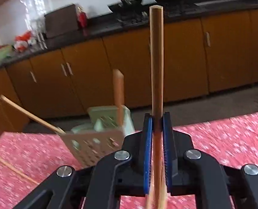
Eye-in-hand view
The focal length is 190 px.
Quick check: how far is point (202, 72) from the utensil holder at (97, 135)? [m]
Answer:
1.4
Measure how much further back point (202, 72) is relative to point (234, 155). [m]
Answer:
1.1
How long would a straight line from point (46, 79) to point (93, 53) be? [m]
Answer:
0.6
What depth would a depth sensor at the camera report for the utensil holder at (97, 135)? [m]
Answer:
0.3
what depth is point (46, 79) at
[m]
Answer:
1.7
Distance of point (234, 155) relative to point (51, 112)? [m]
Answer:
1.9
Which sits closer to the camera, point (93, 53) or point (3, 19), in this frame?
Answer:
point (93, 53)
